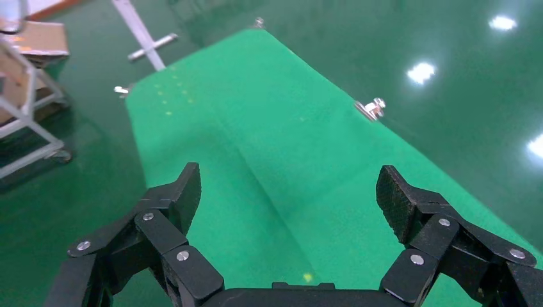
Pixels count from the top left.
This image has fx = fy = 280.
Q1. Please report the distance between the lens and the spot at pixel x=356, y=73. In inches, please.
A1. ~70.3in

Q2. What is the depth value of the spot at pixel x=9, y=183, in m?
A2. ~2.015m

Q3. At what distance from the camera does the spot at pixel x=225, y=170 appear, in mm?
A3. ~733mm

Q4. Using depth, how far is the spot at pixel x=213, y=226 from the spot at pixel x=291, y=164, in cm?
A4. ~23.7cm

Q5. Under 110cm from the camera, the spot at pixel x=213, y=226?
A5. Yes

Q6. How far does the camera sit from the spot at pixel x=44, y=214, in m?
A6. ~1.735m

